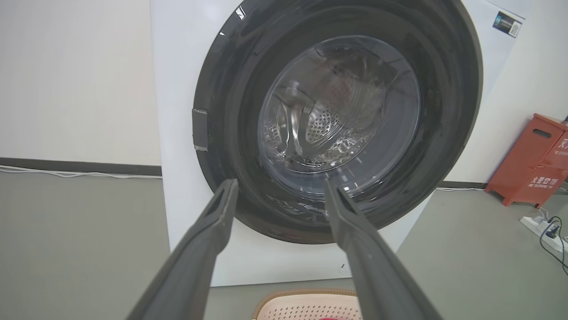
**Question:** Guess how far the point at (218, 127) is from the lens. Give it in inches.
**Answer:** 12.3

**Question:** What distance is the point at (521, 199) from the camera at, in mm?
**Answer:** 1060

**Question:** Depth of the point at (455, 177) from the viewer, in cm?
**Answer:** 110.3

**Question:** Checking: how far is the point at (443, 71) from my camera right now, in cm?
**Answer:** 33.9

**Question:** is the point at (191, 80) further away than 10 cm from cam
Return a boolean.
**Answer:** true

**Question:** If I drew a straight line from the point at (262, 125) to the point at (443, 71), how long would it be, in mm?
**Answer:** 307

